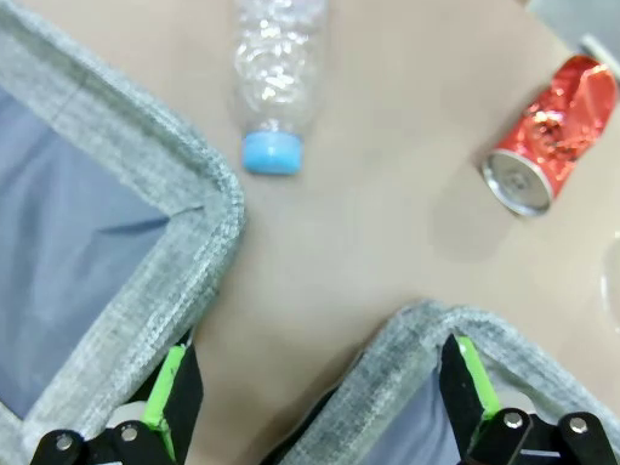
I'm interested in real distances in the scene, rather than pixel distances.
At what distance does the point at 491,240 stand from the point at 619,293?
131 mm

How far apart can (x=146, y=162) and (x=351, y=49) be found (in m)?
0.15

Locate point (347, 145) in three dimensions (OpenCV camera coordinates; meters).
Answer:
(0.023, -0.052, 0.264)

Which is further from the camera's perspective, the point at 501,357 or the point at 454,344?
the point at 501,357

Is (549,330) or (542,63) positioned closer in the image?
(549,330)

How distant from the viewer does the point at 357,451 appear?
0.566 feet

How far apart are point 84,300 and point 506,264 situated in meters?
0.26

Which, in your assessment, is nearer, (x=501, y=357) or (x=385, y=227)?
(x=501, y=357)

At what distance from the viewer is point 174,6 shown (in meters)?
0.26

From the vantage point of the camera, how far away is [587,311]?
27.8 cm

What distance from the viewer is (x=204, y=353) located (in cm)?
23.5

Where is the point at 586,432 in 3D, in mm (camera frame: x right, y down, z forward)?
(67, 47, 84)

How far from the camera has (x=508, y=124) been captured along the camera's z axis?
0.28m

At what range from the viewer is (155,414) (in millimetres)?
102

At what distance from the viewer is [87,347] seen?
22.0 centimetres

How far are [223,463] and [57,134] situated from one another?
217mm

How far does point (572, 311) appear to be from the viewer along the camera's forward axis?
0.903 ft
